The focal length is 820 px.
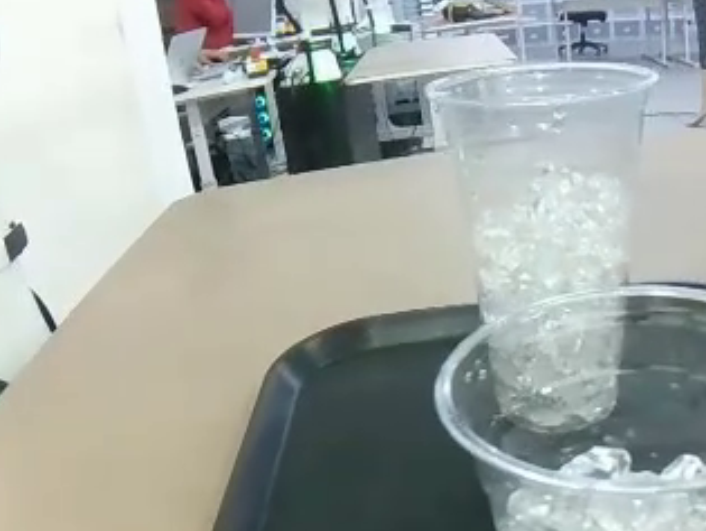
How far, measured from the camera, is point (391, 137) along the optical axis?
172.03 inches

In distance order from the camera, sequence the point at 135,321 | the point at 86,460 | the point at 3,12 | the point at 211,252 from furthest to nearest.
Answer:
1. the point at 3,12
2. the point at 211,252
3. the point at 135,321
4. the point at 86,460

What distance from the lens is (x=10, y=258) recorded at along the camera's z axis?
2.420ft

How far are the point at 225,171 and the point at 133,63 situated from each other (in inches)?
73.71

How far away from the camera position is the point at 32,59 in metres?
1.709

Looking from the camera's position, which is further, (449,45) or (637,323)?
(449,45)

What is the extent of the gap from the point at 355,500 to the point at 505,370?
0.449 feet

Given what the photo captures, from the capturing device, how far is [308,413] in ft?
1.275

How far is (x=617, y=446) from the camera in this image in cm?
21.1

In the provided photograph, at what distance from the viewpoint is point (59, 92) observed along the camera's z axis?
1.740 meters

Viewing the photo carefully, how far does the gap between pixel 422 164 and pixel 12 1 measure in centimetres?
128.2

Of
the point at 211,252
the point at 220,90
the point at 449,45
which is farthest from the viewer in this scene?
the point at 449,45

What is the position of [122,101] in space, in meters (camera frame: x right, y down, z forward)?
(-0.514, -0.368, 1.752)

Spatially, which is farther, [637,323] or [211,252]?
[211,252]

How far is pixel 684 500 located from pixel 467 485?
170 millimetres

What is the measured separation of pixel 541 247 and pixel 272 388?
16.1 centimetres

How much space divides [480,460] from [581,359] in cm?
6.2

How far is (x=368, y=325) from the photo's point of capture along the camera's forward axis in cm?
44.2

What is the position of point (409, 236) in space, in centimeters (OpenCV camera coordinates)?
(4.1, -2.2, 61.0)

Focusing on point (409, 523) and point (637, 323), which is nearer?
point (637, 323)

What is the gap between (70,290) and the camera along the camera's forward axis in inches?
75.47

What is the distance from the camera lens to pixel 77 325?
23.00 inches

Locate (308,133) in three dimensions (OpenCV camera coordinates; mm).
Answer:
(-173, -495, 3034)
